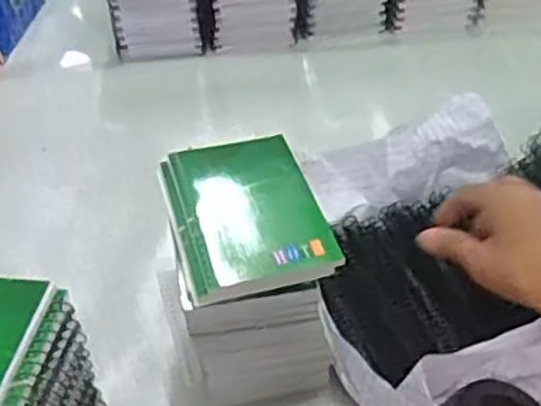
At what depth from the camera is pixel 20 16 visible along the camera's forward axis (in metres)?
0.909

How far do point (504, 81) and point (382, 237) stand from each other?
0.291 m

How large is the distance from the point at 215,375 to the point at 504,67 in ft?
1.668

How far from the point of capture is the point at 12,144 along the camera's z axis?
2.514 ft

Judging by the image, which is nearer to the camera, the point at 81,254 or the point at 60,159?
the point at 81,254

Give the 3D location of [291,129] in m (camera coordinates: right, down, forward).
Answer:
(0.020, -0.070, 0.778)

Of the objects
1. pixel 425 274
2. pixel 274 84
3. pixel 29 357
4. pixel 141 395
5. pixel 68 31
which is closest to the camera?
pixel 29 357

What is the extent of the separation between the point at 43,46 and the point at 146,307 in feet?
1.364

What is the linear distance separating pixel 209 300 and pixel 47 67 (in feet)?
1.607

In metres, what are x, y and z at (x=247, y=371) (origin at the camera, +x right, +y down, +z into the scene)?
(-0.014, 0.105, 0.501)

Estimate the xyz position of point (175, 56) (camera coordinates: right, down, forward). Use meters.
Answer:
(-0.103, -0.159, 0.874)

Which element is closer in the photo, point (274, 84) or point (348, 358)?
point (348, 358)

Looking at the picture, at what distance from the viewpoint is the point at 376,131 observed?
2.501 feet

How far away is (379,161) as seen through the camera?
653 millimetres

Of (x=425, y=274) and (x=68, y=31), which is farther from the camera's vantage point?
(x=68, y=31)

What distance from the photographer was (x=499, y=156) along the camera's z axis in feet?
2.205

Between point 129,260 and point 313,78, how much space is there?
0.953 feet

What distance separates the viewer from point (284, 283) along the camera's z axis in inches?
18.33

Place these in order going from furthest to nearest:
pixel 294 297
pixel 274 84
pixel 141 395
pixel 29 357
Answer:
pixel 274 84 → pixel 141 395 → pixel 294 297 → pixel 29 357

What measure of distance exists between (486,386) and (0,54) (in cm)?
62.3

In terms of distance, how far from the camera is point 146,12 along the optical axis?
2.758 ft

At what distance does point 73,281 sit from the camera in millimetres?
627

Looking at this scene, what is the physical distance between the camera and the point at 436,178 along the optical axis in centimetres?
67.6
